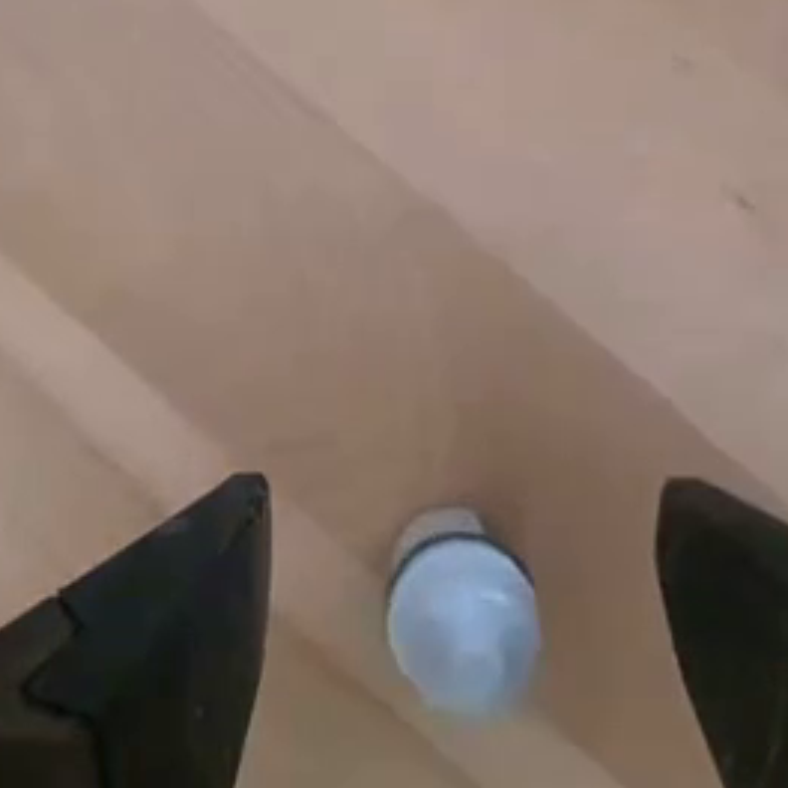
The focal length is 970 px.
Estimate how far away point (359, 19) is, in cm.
13.4
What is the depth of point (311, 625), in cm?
13.5
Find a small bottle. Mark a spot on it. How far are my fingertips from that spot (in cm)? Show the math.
Where the fingertips would meet: at (481, 542), depth ~ 10.9 cm
Small bottle: at (461, 610), depth ~ 10.1 cm
Forward = object depth - fingertip depth = 10.1 - 10.9 = -0.8 cm
Right of the fingertips ~ -0.3 cm
Down from the fingertips ~ 0.6 cm
Distance = sqrt(forward**2 + right**2 + down**2) = sqrt((-0.8)**2 + (-0.3)**2 + 0.6**2) = 1.0 cm
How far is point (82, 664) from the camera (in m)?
0.064
